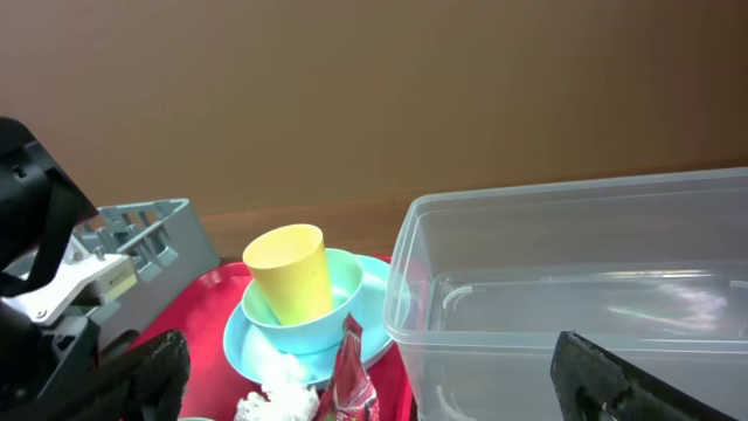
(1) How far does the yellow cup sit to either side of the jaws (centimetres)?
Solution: left: 6.5 cm
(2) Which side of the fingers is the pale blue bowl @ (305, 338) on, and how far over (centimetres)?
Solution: left: 5.5 cm
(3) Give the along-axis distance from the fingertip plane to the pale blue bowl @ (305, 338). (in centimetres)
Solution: roughly 17.1 cm
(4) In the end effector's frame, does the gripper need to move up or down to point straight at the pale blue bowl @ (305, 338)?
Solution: down
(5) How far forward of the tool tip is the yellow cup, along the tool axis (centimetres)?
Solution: roughly 20.0 cm
